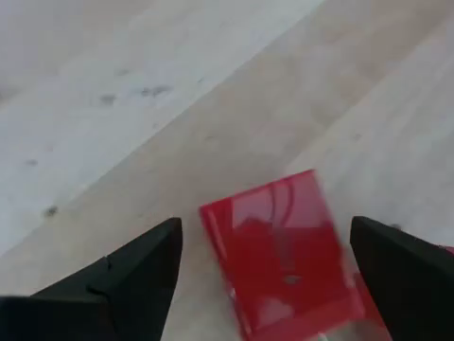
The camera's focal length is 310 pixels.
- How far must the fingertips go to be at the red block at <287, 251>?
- ~11 mm
